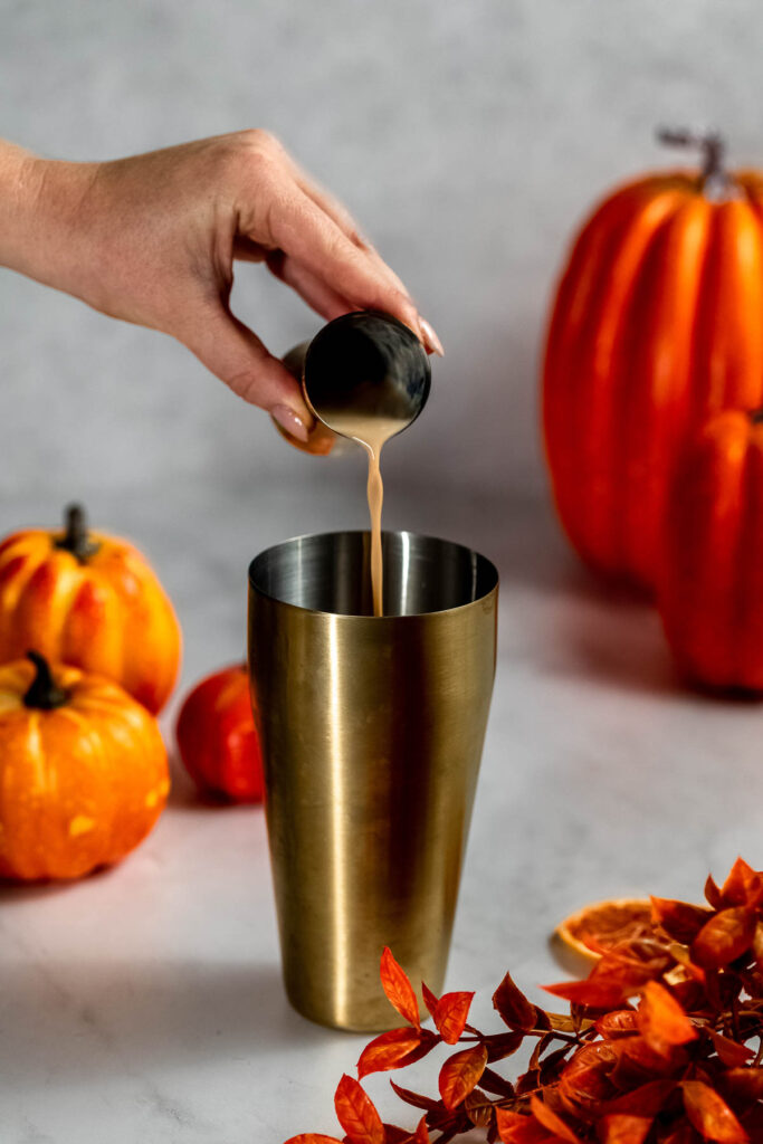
How far is the mini pumpkin seen at x=222, y=736 located from the dried orange slice seen at x=607, y=925? Round it.
Answer: Roughly 17 centimeters in a straight line.
How far is the surface at x=746, y=225 located from the surface at x=622, y=669? Round it.
Answer: Roughly 24 centimeters in a straight line.
How far is the surface at x=618, y=870 located from the surface at x=6, y=703? Round it.
Answer: Roughly 25 centimeters in a straight line.
Going by depth from the camera, is the surface at x=622, y=669 the nearer one relative to the dried orange slice?
Answer: Nope
the depth at the mini pumpkin seen at x=222, y=736? Round it.
Answer: I'd estimate 84 centimeters.
nearer the camera? the surface at x=6, y=703 or the surface at x=746, y=225
Answer: the surface at x=6, y=703
From the camera, how far is the surface at x=618, y=870? Round it.
Answer: 81 centimeters.
